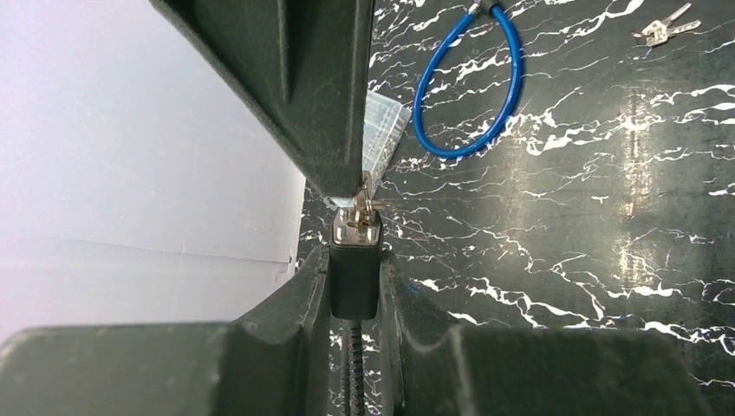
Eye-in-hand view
How far does the surface at x=484, y=218 sit from the surface at x=575, y=321? -> 161 millimetres
Tell me how far into the scene the surface at x=575, y=321 sits, measured from the camera. -> 401 millimetres
distance camera the surface at x=131, y=69 -> 616 millimetres
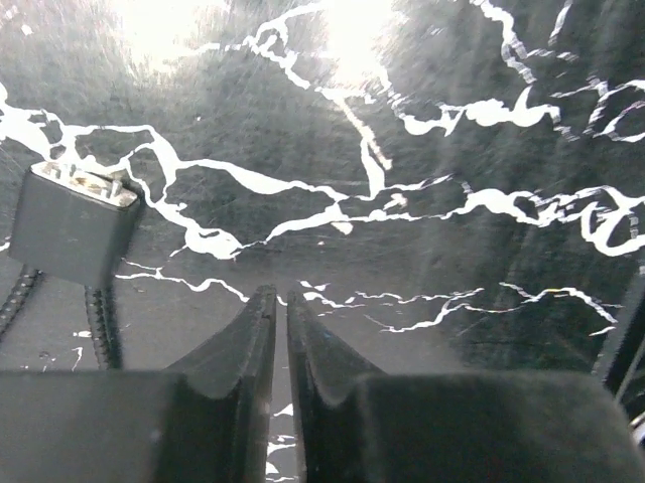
How far does the surface at x=131, y=447 sit from the surface at x=576, y=37? -> 185 millimetres
Tell me how far into the scene the surface at x=567, y=36 sits, measured from the camera. -> 159 millimetres
distance camera the surface at x=131, y=447 -> 37 millimetres
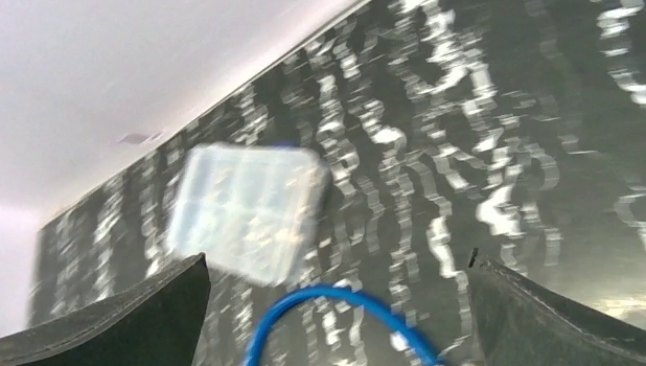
How far does the surface at x=292, y=18 sit from the surface at x=526, y=113? -> 314 millimetres
Tell me how far into the scene the surface at x=312, y=190 sits, measured from the camera. -> 456 millimetres
distance camera the surface at x=292, y=18 -> 558 millimetres
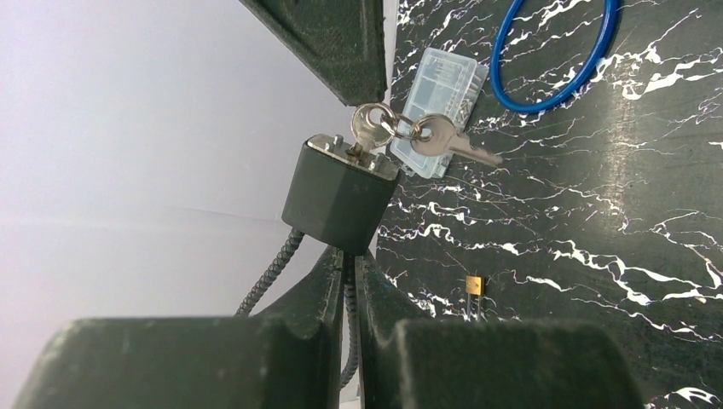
How far does the surface at x=477, y=123 sit from the surface at x=27, y=133? -> 694 millimetres
Tell me how far into the scene the surface at x=91, y=53 sits, measured from the camera. -> 583 millimetres
distance camera the surface at x=477, y=123 -> 586 millimetres
